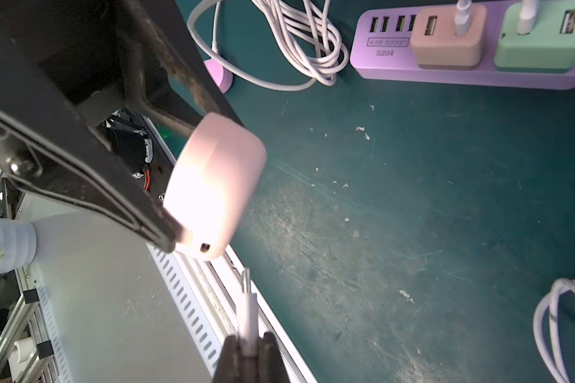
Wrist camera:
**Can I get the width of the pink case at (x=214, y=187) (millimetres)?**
About 26 mm

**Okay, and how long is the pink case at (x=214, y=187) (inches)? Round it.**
About 2 in

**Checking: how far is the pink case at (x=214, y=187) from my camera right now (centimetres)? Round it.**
About 10 cm

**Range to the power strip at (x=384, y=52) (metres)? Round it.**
About 0.27 m

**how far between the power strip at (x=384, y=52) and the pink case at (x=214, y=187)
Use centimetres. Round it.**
About 24 cm

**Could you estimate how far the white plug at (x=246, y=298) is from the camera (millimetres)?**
About 93 mm

